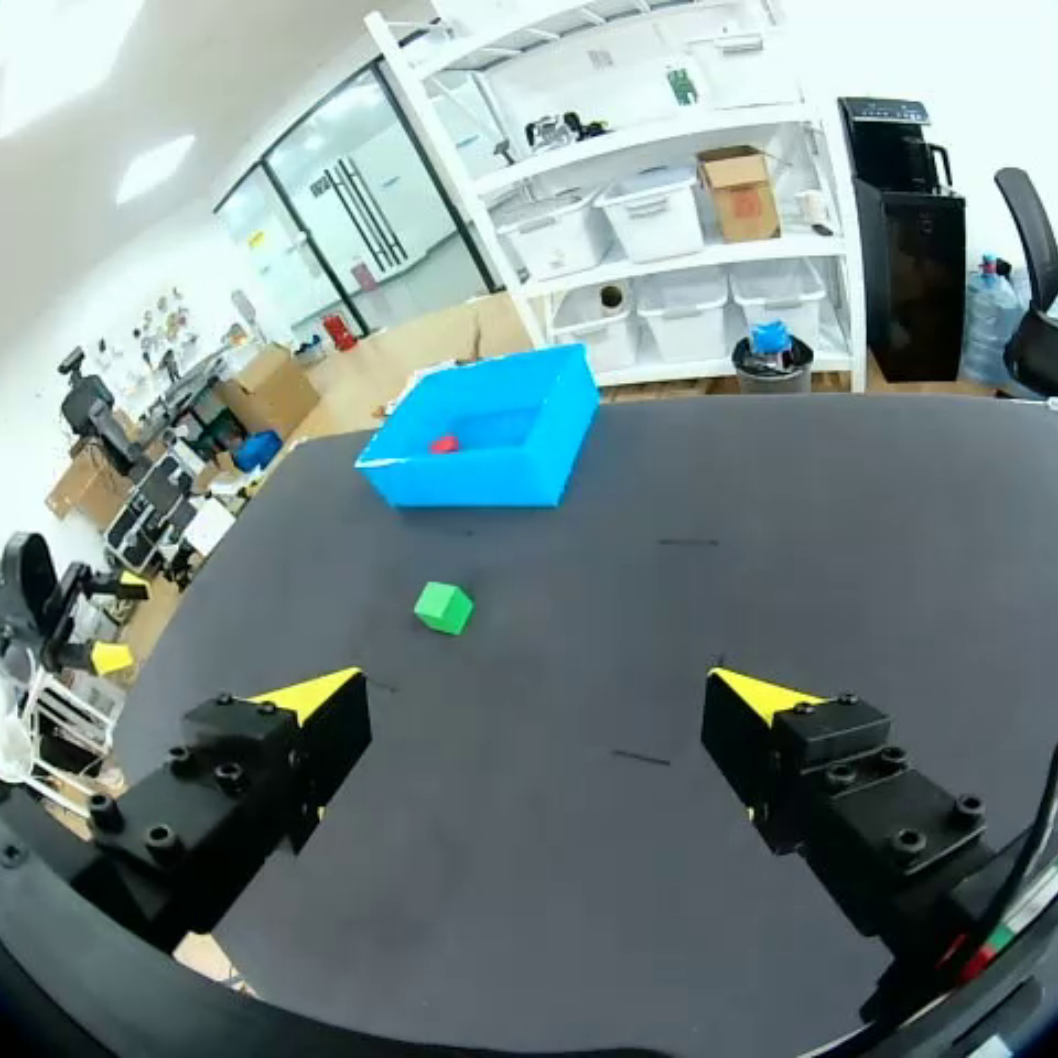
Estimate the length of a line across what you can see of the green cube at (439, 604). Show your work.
True size ≈ 4.4 cm
Edge pixels: (420, 595), (469, 620)
Apparent size = sqrt((469 - 420)^2 + (620 - 595)^2) = 55 px
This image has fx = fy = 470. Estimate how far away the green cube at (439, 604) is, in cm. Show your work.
Distance = focal length * true size / apparent size = 470 * 4.4 / 55 = 37.6 cm
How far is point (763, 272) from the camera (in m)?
1.32
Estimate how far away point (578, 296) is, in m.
1.64
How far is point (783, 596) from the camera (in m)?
0.28
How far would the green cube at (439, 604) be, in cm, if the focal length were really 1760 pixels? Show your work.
Distance = focal length * true size / apparent size = 1760 * 4.4 / 55 = 140.8 cm
